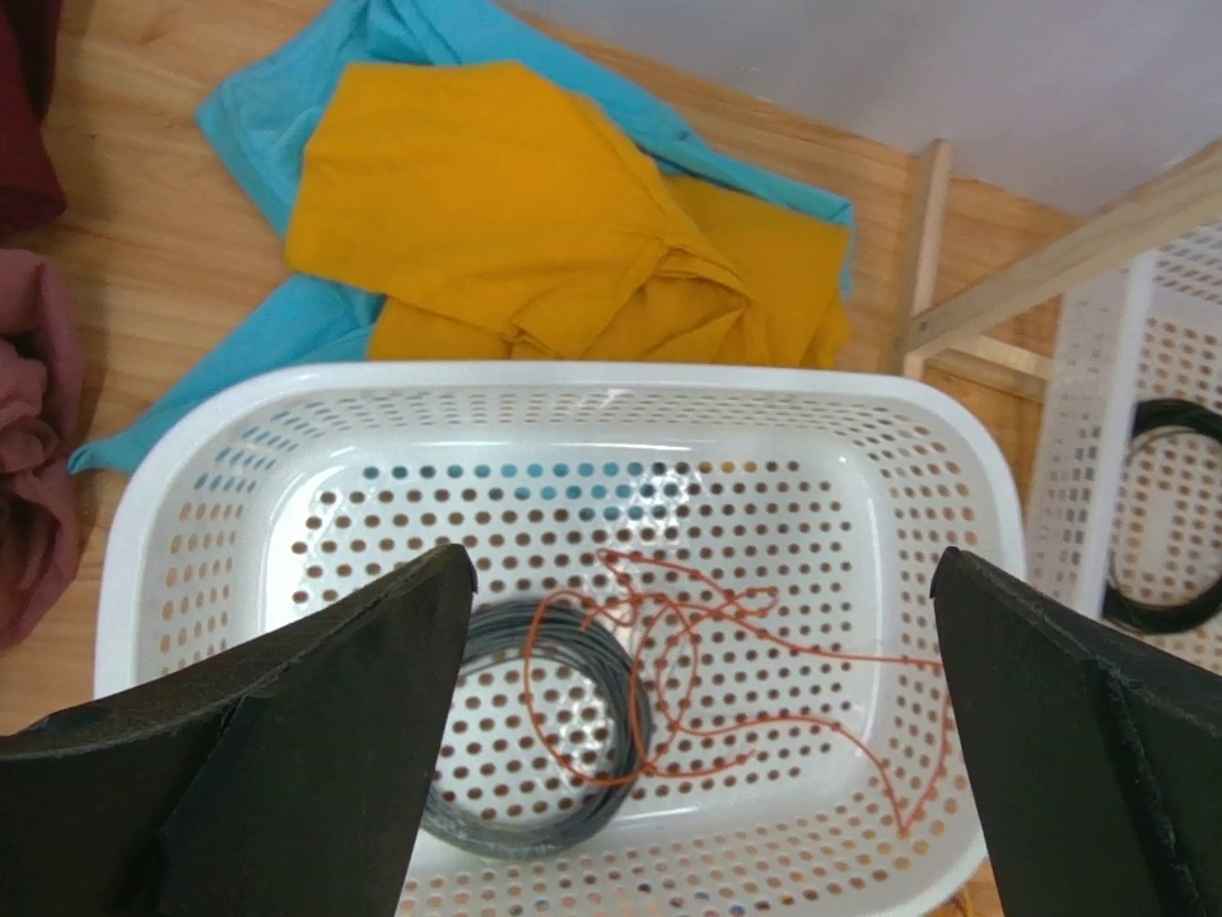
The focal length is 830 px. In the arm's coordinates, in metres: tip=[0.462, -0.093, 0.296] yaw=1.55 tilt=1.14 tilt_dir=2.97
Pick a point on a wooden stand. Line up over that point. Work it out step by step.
Wooden stand: pixel (1181, 191)
Where the gripper would land: (539, 627)
Offset right in the picture ≈ 0.201 m
Offset up in the picture ≈ 0.153 m
Picture right, in the arm's axes = (cos(yaw), sin(yaw)) = (cos(1.55), sin(1.55)) = (0.021, 1.000)
Picture up, in the arm's axes = (-sin(yaw), cos(yaw)) = (-1.000, 0.021)
Move = offset right × picture right + offset up × picture up = 0.201 × (0.021, 1.000) + 0.153 × (-1.000, 0.021) = (-0.149, 0.204) m
Goal = tip + move = (0.462, -0.093) + (-0.149, 0.204) = (0.313, 0.111) m
Length of the move = √((-0.149)² + 0.204²) = 0.253 m
Lined up already (within 0.02 m)? 0.253 ≥ 0.02, so no
